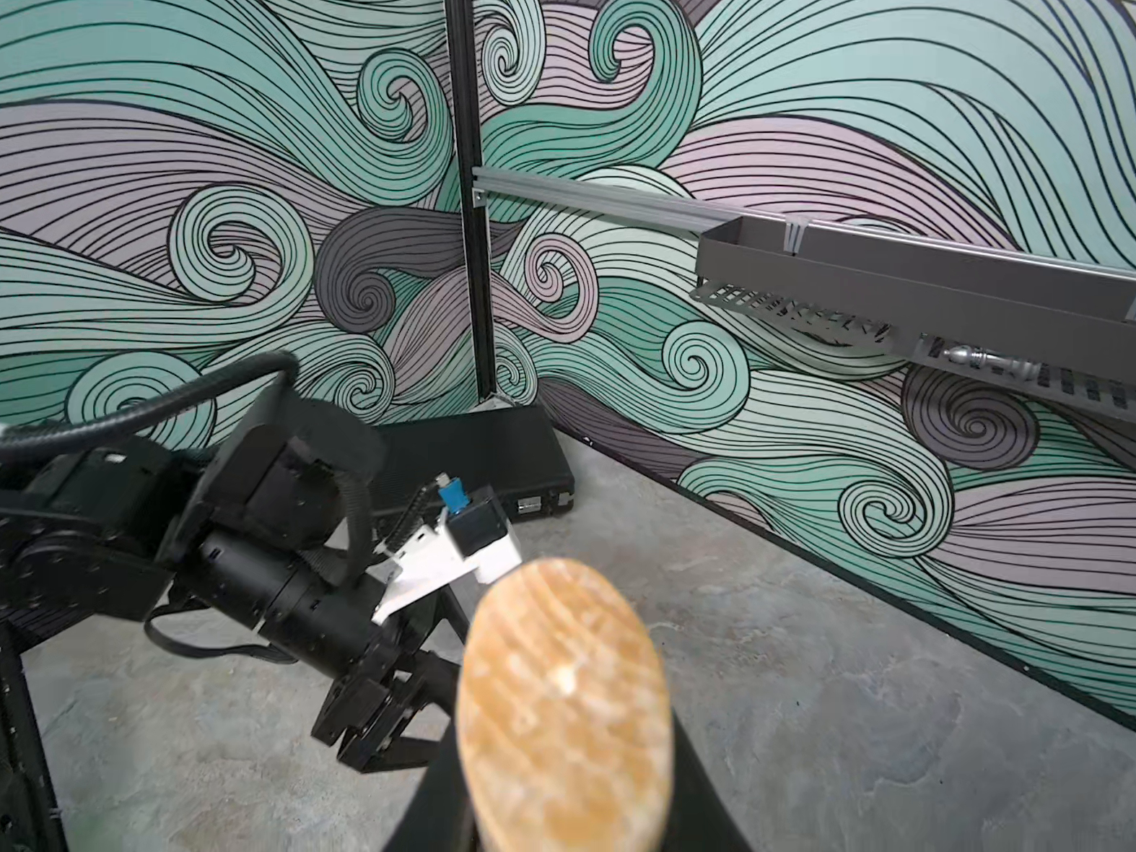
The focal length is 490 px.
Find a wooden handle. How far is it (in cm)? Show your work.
Position in the image: (551, 718)
Opposite edges: (457, 705), (669, 705)
Size in the image = 669 - 457 = 212 px
Actual size ≈ 3.2 cm
Depth = focal length × actual size / size in the image = 490 × 3.2 / 212 = 7.4 cm
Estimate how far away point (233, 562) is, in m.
0.26
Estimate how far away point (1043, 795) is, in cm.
45.9
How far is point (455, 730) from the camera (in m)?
0.08
